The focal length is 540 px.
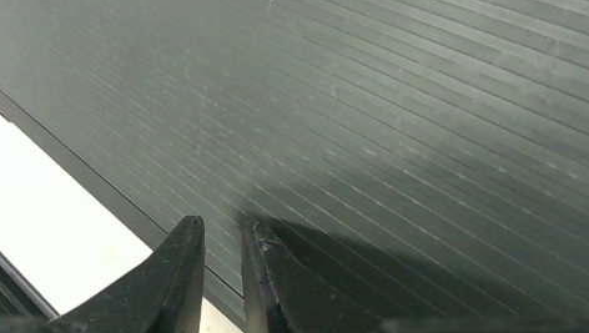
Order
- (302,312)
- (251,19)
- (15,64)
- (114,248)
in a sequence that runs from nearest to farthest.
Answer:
(302,312) → (251,19) → (15,64) → (114,248)

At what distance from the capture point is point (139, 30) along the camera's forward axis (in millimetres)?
166

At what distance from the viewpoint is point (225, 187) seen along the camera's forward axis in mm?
153

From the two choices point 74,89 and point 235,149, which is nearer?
point 235,149

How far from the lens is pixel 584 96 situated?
0.308 feet

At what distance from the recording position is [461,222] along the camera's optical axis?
11.0 cm

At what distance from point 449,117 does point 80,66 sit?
0.453ft

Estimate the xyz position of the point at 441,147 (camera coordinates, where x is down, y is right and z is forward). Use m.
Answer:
(-0.004, 0.028, 0.110)

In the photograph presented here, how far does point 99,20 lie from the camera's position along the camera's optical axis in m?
0.178

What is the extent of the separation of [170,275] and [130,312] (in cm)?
2.0

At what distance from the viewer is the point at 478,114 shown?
0.104 meters

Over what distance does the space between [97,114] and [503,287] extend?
0.467 feet

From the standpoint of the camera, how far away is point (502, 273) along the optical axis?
0.107m

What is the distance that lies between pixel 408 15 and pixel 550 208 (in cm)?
4.4

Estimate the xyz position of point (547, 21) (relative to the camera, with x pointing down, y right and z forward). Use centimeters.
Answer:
(-2.4, 4.2, 9.5)

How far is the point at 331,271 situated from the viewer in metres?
0.135

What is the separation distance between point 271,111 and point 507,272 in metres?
0.064

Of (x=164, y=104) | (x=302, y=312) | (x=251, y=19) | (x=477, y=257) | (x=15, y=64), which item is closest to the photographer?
(x=302, y=312)

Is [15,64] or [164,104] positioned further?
[15,64]

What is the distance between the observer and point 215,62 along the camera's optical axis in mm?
147

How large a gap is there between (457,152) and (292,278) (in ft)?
0.131

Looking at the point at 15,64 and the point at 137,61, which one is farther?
the point at 15,64

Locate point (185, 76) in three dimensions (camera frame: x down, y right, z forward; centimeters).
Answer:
(-2.6, -3.2, 15.5)
